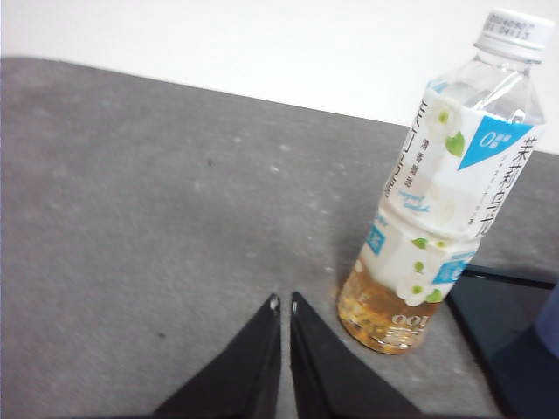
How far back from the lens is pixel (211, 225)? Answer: Around 0.361 metres
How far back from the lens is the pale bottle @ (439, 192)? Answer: Around 0.208 metres
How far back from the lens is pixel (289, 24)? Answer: Around 0.646 metres
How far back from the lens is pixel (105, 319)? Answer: Around 0.254 metres
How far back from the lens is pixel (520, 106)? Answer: Around 0.184 metres
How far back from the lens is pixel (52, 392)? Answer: Around 0.209 metres
